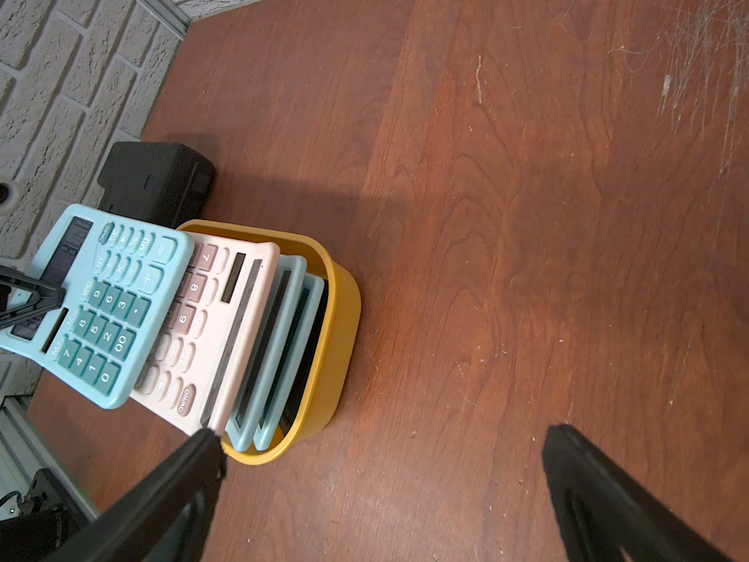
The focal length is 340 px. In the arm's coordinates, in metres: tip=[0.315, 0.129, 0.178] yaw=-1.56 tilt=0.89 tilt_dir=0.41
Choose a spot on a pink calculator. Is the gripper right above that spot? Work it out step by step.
Pink calculator: pixel (212, 334)
Spot straight below the gripper: (492, 409)
Gap right in the picture ~ -0.159 m
Gap up in the picture ~ 0.044 m
Picture right, in the arm's axes = (cos(yaw), sin(yaw)) = (cos(-1.56), sin(-1.56)) = (0.011, -1.000)
Picture up, in the arm's axes = (-sin(yaw), cos(yaw)) = (1.000, 0.011)
Move = gap right * picture right + gap up * picture up = -0.159 * (0.011, -1.000) + 0.044 * (1.000, 0.011) = (0.042, 0.159) m
Target = tip + move = (0.315, 0.129) + (0.042, 0.159) = (0.357, 0.288) m
Length of the move = sqrt(0.042**2 + 0.159**2) = 0.164 m
Lined up (within 0.02 m)? 0.164 >= 0.02, so no
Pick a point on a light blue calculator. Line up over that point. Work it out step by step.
Light blue calculator: pixel (102, 308)
Spot straight below the gripper: (492, 409)
Gap right in the picture ~ -0.264 m
Gap up in the picture ~ 0.065 m
Picture right, in the arm's axes = (cos(yaw), sin(yaw)) = (cos(-1.56), sin(-1.56)) = (0.011, -1.000)
Picture up, in the arm's axes = (-sin(yaw), cos(yaw)) = (1.000, 0.011)
Move = gap right * picture right + gap up * picture up = -0.264 * (0.011, -1.000) + 0.065 * (1.000, 0.011) = (0.062, 0.265) m
Target = tip + move = (0.315, 0.129) + (0.062, 0.265) = (0.377, 0.394) m
Length of the move = sqrt(0.062**2 + 0.265**2) = 0.272 m
Lined up already (within 0.02 m)? 0.272 >= 0.02, so no
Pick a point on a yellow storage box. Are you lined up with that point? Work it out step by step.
Yellow storage box: pixel (337, 334)
Spot straight below the gripper: (492, 409)
Gap right in the picture ~ -0.101 m
Gap up in the picture ~ 0.049 m
Picture right, in the arm's axes = (cos(yaw), sin(yaw)) = (cos(-1.56), sin(-1.56)) = (0.011, -1.000)
Picture up, in the arm's axes = (-sin(yaw), cos(yaw)) = (1.000, 0.011)
Move = gap right * picture right + gap up * picture up = -0.101 * (0.011, -1.000) + 0.049 * (1.000, 0.011) = (0.048, 0.102) m
Target = tip + move = (0.315, 0.129) + (0.048, 0.102) = (0.363, 0.231) m
Length of the move = sqrt(0.048**2 + 0.102**2) = 0.113 m
Lined up (within 0.02 m)? 0.113 >= 0.02, so no
